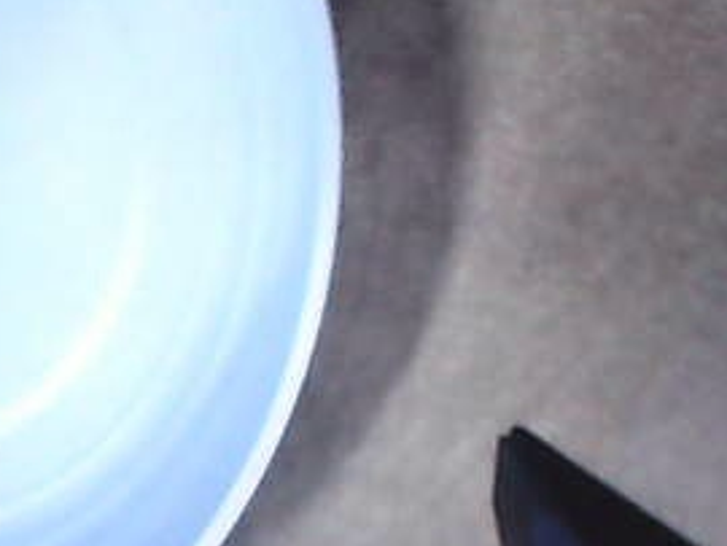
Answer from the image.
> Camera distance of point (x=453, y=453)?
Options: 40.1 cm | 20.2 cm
20.2 cm
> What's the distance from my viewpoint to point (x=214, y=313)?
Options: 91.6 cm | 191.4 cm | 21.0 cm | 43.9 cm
21.0 cm
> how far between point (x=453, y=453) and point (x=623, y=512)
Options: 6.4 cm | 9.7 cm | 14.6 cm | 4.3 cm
9.7 cm
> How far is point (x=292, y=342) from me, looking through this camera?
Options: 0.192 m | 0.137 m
0.192 m
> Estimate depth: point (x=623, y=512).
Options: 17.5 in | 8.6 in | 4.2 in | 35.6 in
4.2 in
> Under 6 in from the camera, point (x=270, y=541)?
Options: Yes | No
No
